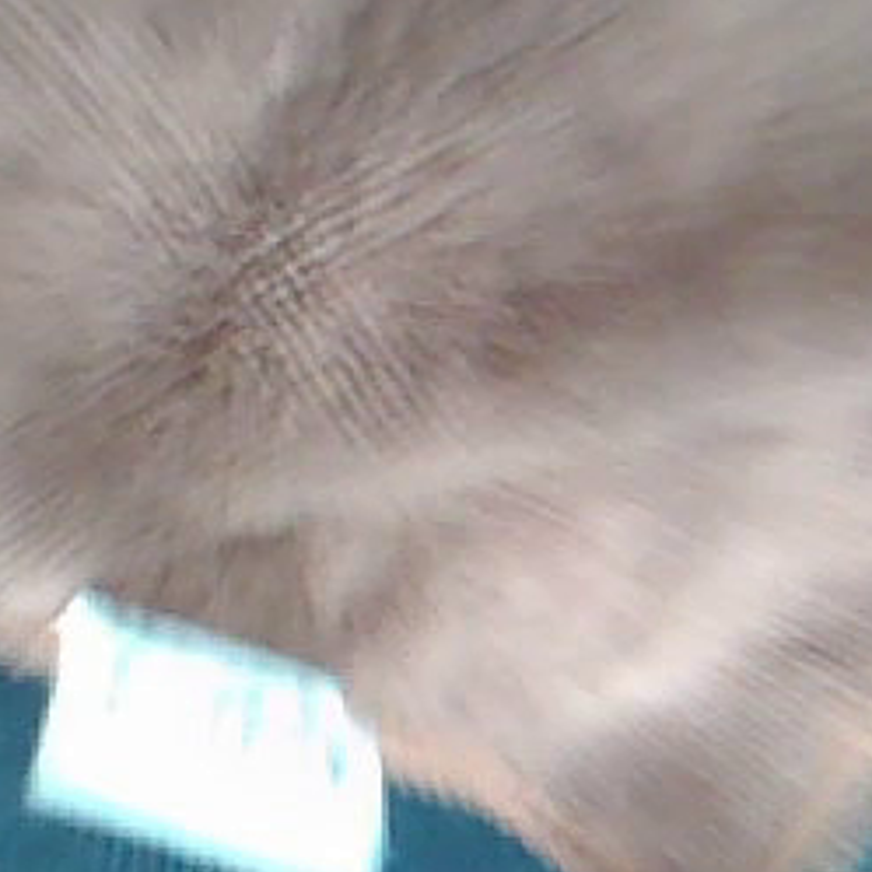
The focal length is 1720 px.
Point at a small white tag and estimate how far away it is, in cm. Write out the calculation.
Pixel: (208, 747)
Edges: (52, 698), (382, 802)
Apparent size = √((382 − 52)² + (802 − 698)²) = 346 px
Actual size ≈ 3.7 cm
Distance from the camera = focal length × actual size ÷ apparent size = 1720 × 3.7 ÷ 346 = 18.4 cm
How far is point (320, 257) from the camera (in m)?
0.146
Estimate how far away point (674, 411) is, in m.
0.158
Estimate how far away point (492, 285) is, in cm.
14.9
